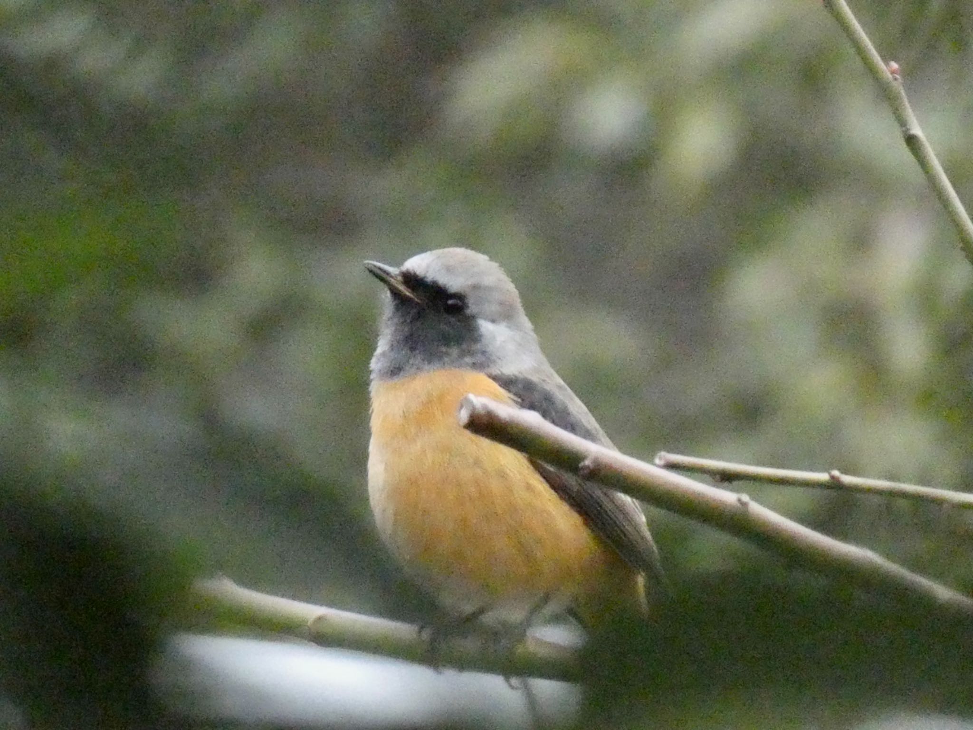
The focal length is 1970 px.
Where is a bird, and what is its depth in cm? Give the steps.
Position in the image: (479, 481)
Opposite edges: (397, 268), (584, 627)
Span in pixels = √((584 − 397)² + (627 − 268)²) = 405 px
Real span ≈ 9.5 cm
Distance = focal length × real span / span in pixels = 1970 × 9.5 / 405 = 46.2 cm
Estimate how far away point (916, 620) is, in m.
0.206
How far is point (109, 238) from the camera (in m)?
0.220
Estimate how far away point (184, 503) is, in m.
0.212
